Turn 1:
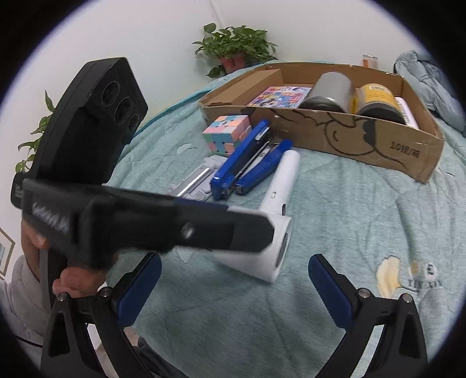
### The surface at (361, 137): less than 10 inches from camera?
yes

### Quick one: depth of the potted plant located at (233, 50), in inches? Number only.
28.0

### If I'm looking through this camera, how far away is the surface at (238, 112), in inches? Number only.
10.5

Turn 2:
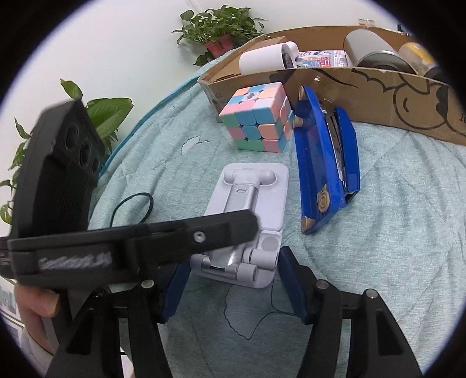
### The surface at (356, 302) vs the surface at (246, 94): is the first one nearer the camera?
yes

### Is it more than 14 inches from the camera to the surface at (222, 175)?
no

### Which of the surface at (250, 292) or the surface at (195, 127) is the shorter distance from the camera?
surface at (250, 292)

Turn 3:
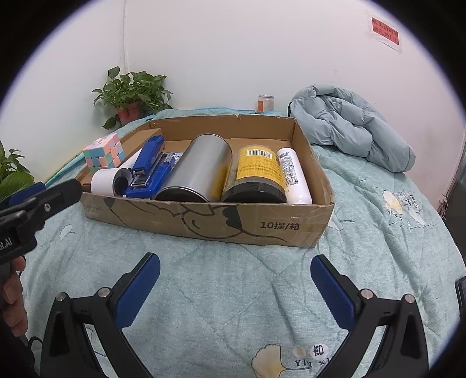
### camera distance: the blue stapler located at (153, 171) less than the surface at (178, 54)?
yes

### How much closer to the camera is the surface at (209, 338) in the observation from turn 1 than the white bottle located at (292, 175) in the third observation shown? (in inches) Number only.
5.7

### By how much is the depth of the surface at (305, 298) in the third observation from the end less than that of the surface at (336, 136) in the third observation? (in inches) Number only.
11.9

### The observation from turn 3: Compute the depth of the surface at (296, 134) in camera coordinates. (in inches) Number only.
16.1

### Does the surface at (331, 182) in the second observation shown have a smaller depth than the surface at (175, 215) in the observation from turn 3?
yes

